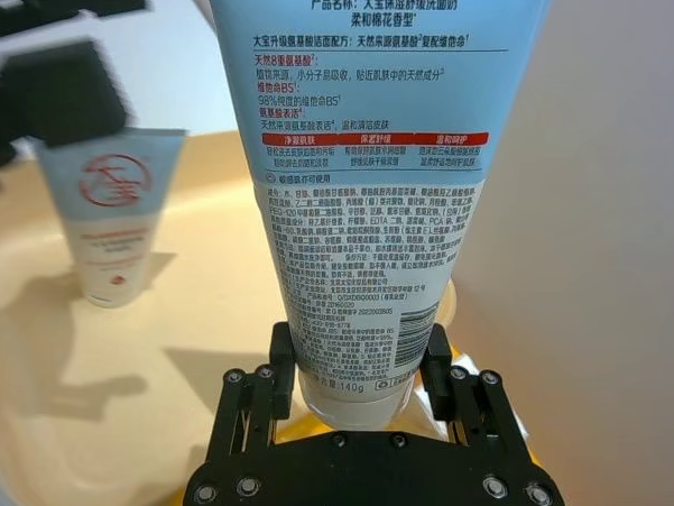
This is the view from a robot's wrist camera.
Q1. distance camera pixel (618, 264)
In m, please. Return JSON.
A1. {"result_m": 0.291}

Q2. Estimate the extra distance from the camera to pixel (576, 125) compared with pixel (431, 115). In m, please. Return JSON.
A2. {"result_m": 0.197}

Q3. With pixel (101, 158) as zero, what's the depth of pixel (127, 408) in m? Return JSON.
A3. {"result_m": 0.079}

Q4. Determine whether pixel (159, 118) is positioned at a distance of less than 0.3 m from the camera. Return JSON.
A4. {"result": false}

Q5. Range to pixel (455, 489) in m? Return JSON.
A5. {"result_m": 0.106}

